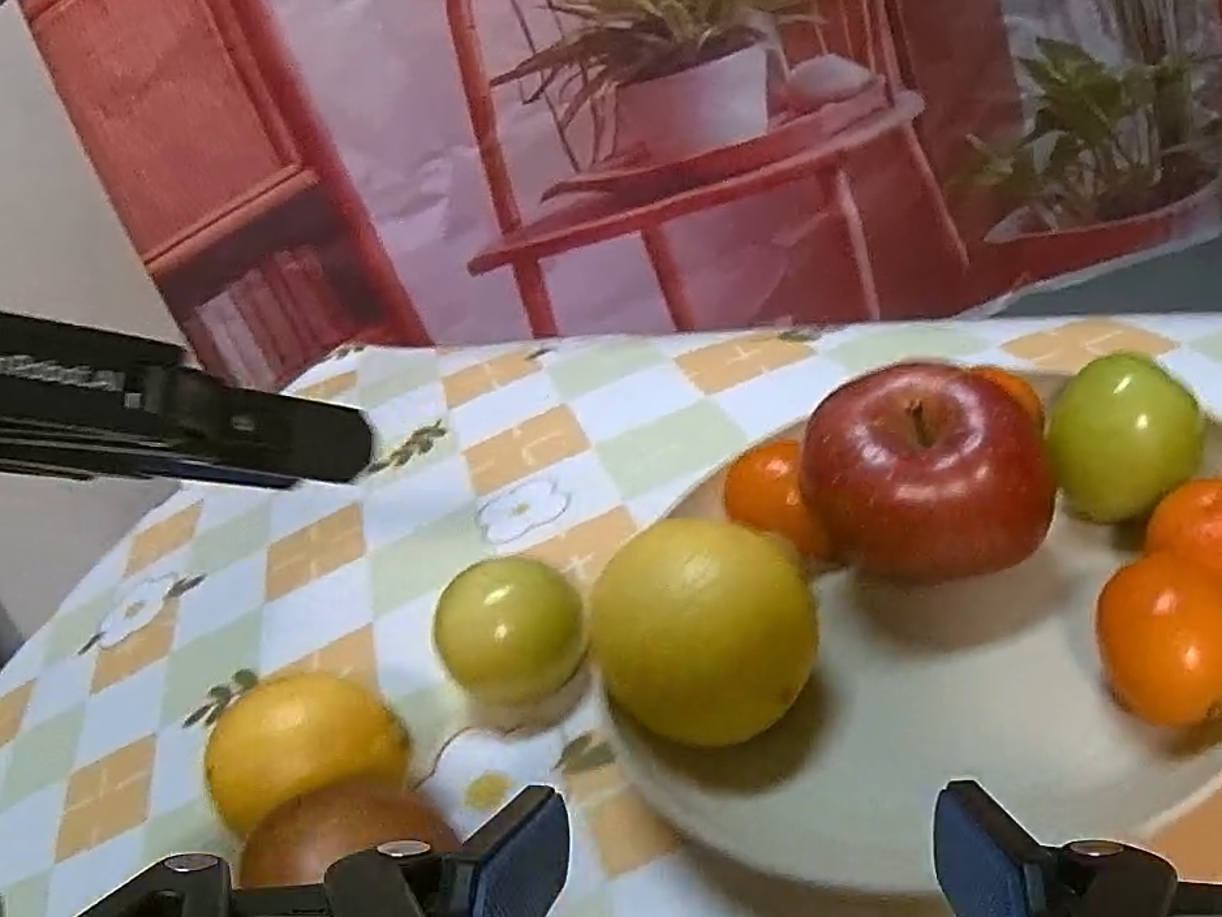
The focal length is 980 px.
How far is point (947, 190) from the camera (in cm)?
94.3
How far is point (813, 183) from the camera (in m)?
0.90
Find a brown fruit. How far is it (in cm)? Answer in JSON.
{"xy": [314, 831], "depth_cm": 19.7}
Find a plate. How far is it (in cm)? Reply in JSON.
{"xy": [959, 677], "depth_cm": 25.4}
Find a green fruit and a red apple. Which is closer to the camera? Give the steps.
Green fruit: pixel (510, 625), depth ≈ 28.2 cm
Red apple: pixel (929, 478), depth ≈ 24.2 cm
Compare the depths: 24.2 < 28.2
Closer to the camera: red apple
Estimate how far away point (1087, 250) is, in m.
1.02
